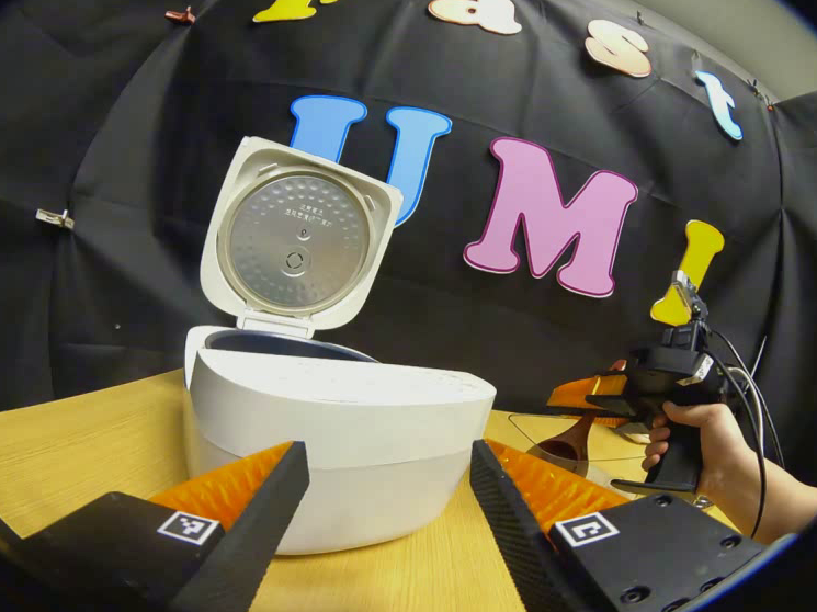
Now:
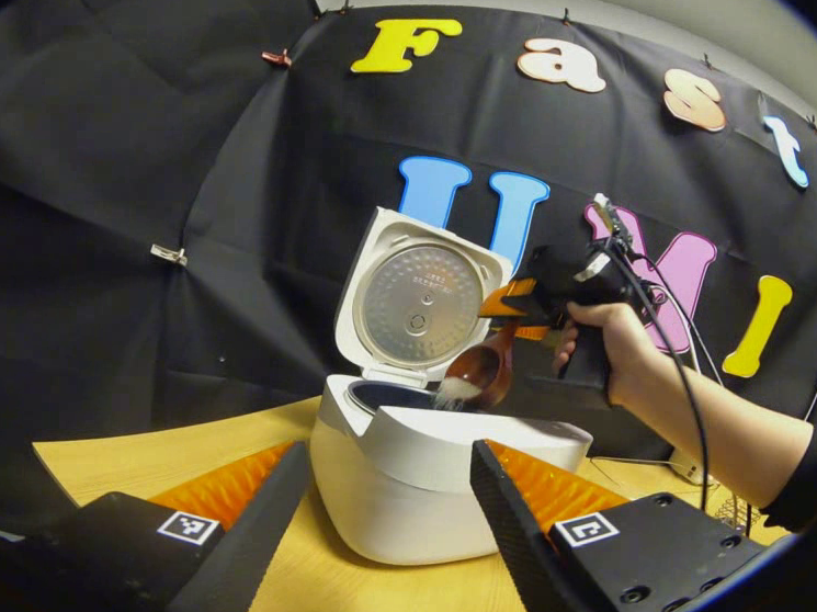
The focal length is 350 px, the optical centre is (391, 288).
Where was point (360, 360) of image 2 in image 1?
[232, 307]
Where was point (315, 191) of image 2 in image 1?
[203, 140]
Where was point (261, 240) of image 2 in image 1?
[150, 196]
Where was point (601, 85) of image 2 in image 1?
[517, 28]
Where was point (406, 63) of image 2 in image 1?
[310, 10]
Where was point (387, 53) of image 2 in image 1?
[292, 2]
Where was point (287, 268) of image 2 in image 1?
[177, 221]
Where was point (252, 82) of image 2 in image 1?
[152, 41]
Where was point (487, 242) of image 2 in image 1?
[381, 176]
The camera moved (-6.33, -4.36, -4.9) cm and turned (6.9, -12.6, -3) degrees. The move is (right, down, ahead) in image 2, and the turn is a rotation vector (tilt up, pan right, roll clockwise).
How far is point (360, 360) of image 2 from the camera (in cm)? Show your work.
In image 1: (232, 307)
Lens distortion: too large to triangulate
Depth by eye ~ 48.0 cm
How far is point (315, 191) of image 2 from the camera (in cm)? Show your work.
In image 1: (203, 140)
Lens distortion: too large to triangulate
Depth by eye ~ 80.0 cm
